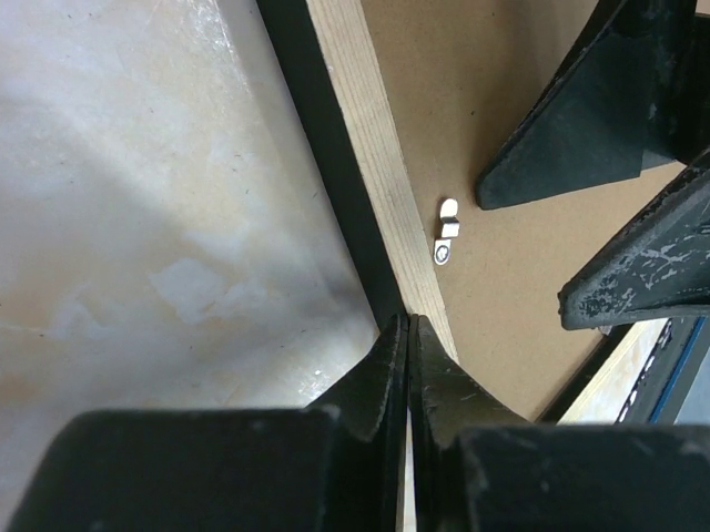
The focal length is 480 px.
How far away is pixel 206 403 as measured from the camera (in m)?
0.137

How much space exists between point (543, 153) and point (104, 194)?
0.131 metres

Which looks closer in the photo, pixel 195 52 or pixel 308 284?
pixel 195 52

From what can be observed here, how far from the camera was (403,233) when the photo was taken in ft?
0.452

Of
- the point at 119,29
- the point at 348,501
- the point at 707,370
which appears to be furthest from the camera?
the point at 707,370

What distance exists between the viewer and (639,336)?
1.088 feet

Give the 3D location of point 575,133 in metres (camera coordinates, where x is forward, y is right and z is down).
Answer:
(0.155, 0.075, -0.045)

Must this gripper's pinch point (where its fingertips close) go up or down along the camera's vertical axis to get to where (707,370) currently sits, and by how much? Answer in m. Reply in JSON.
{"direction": "down", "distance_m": 0.092}

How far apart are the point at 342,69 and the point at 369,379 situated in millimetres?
72

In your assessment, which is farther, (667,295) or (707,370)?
(707,370)

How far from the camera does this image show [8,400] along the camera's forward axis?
0.358ft

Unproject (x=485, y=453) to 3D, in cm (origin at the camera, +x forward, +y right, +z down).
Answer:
(3.2, 0.9, 1.3)

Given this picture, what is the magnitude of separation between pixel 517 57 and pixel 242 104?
0.332 feet

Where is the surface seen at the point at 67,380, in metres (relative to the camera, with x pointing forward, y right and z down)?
(0.115, -0.064, 0.026)

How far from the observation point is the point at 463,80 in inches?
6.00

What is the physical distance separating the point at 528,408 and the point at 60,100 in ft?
0.721

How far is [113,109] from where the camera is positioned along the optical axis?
0.108 metres

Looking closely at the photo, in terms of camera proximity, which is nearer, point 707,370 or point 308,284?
point 308,284

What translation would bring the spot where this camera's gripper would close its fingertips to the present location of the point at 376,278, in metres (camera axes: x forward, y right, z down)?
(0.002, -0.010, -0.015)

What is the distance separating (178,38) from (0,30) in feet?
0.103

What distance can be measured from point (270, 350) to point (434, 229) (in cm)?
6.5

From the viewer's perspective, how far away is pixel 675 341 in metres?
0.389

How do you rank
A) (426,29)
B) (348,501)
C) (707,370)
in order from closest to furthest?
(348,501)
(426,29)
(707,370)

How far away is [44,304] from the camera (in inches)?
4.29

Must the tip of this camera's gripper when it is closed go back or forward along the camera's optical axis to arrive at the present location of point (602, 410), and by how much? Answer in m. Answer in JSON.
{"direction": "forward", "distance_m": 0.170}

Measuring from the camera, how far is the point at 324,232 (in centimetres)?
14.7

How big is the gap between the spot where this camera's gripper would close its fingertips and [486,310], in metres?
0.055
